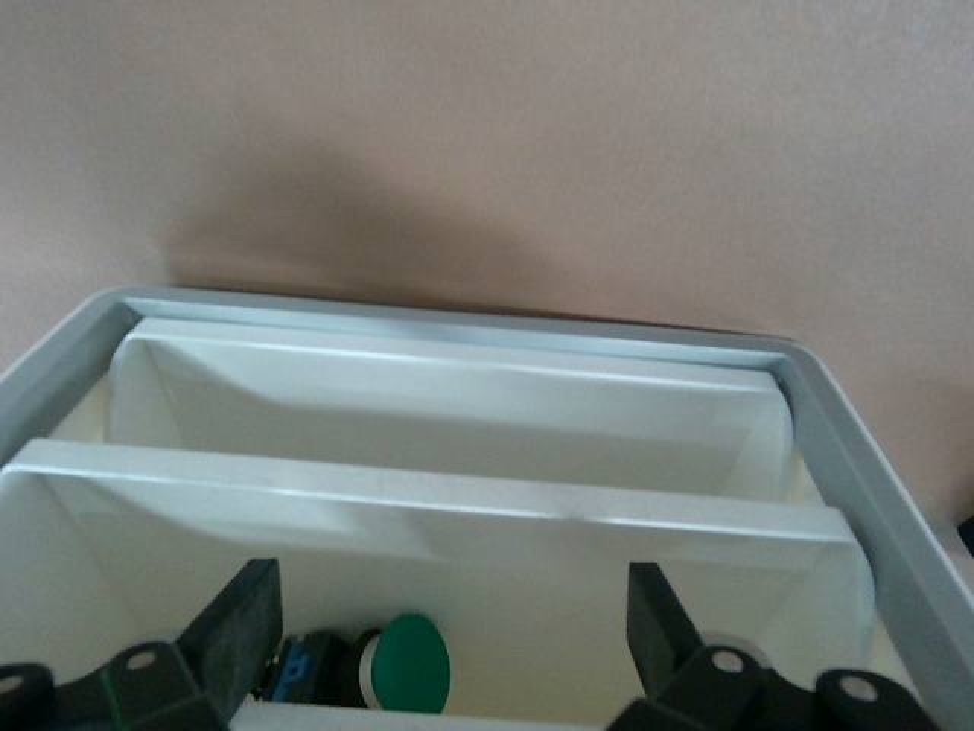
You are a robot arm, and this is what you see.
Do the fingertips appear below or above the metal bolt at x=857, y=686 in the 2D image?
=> Above.
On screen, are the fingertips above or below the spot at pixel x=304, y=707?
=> Above.
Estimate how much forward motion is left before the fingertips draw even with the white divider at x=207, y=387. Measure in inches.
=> 3.0 in.
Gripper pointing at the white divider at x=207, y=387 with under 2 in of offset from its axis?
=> No.
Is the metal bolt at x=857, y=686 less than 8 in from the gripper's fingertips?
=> Yes.
